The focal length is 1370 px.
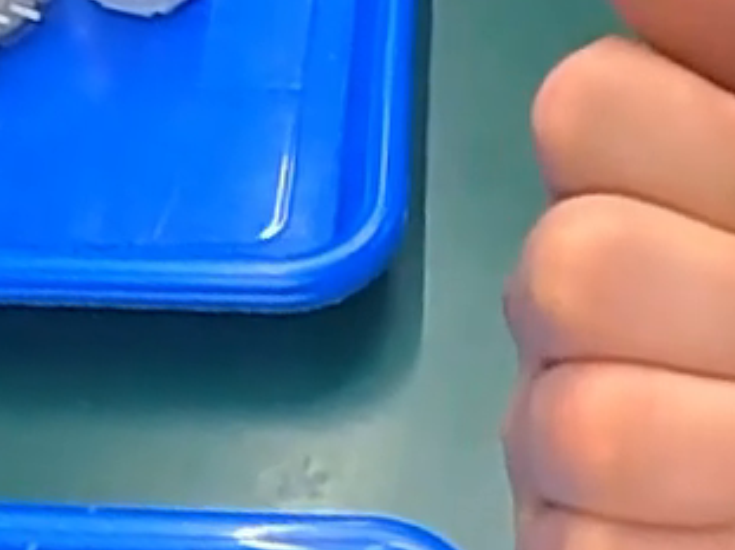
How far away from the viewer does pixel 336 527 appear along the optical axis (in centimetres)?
30.9

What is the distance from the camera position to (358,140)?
0.40 metres

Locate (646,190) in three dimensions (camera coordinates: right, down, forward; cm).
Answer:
(3.8, -1.2, 18.4)

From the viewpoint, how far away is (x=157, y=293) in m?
0.35

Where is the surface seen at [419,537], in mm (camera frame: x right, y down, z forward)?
(12, 57, 306)

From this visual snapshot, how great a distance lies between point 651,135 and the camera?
0.600 ft

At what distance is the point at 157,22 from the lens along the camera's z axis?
0.45 m

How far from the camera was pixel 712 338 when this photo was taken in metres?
0.18

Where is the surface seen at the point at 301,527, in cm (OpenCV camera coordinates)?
(-1.4, 5.5, 31.0)

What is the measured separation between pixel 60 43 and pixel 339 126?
0.10 meters

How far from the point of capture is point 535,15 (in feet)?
1.95

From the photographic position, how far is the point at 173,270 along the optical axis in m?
0.35

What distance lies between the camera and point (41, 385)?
0.38 m
